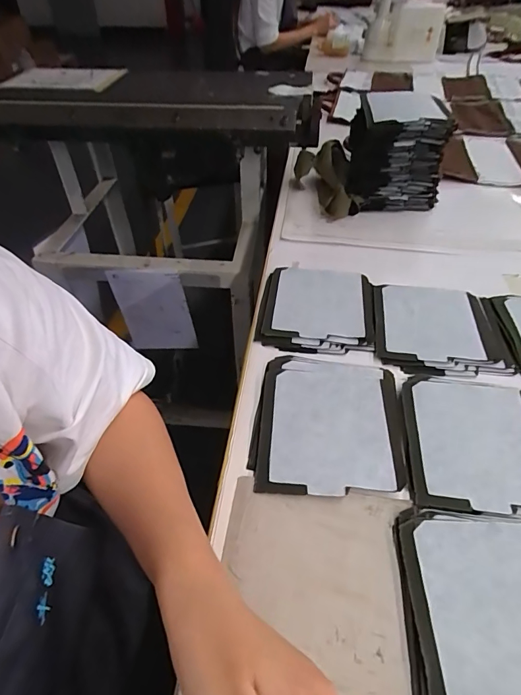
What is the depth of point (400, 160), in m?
0.621
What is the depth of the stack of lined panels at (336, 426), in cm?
39.8
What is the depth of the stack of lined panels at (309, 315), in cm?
51.1
